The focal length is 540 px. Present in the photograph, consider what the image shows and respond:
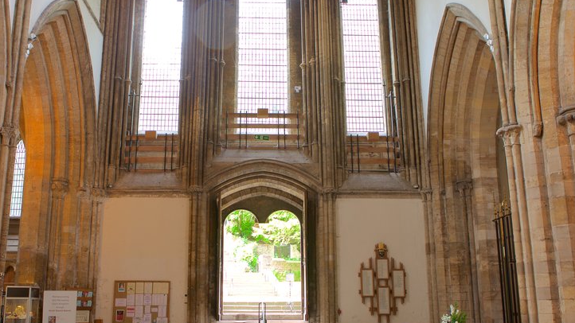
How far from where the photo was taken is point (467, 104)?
1433 cm

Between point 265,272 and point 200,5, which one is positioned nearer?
point 200,5

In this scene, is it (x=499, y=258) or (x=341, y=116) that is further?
(x=341, y=116)

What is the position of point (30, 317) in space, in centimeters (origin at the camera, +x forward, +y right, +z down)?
(1159, -567, 345)

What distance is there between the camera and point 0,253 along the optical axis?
873 cm

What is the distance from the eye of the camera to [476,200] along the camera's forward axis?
13.9 m

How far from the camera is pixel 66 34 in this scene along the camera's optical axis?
1338 cm

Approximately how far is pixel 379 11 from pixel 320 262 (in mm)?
8458

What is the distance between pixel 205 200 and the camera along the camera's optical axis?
47.9ft

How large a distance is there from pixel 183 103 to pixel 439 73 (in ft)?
23.1

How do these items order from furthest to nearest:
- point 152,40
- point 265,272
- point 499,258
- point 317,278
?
point 265,272
point 152,40
point 317,278
point 499,258

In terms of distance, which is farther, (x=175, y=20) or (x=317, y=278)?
(x=175, y=20)

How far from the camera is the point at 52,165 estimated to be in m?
13.9

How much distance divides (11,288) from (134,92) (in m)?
6.91

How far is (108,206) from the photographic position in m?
14.5

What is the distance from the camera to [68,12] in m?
13.0

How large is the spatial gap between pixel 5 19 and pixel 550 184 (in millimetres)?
9434

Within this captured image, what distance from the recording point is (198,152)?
583 inches

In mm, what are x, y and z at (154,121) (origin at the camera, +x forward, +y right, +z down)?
(16490, -4086, -1230)

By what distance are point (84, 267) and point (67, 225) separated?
1171 mm

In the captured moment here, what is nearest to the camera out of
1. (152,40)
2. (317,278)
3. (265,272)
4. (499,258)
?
(499,258)

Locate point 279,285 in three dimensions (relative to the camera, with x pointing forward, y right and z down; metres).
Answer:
(26.16, -0.41, 6.01)

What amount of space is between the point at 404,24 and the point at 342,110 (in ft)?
10.9
